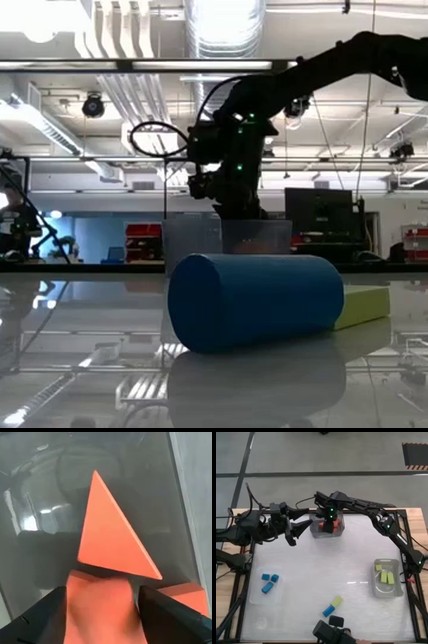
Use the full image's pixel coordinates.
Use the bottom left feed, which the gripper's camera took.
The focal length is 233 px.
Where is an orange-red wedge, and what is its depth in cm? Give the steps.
Position in the image: (109, 531)
Opposite edges: (77, 557), (130, 524)
Size in the image = sqrt((130 - 77)^2 + (557 - 524)^2) = 62 px
Physical size: about 2.8 cm
Depth = focal length * physical size / size in the image = 233 * 2.8 / 62 = 10.5 cm
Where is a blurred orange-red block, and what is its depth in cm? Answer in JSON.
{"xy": [106, 640], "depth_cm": 10.8}
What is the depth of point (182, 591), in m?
0.124
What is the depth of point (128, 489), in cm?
13.5
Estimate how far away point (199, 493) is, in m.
0.133
